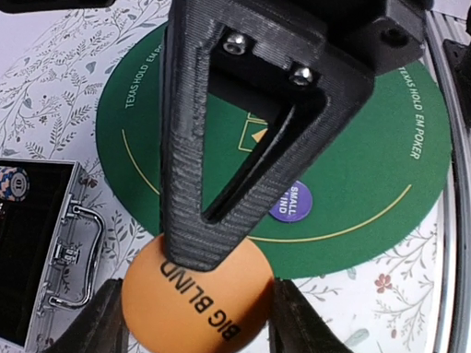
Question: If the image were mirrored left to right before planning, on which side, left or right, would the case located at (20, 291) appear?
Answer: right

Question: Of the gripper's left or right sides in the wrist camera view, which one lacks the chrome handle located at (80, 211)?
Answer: right

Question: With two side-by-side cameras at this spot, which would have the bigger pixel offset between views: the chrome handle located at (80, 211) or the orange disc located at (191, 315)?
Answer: the orange disc

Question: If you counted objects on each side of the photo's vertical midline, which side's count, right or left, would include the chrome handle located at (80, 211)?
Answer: left

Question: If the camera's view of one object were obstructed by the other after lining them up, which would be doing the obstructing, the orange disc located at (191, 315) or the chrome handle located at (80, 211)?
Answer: the orange disc

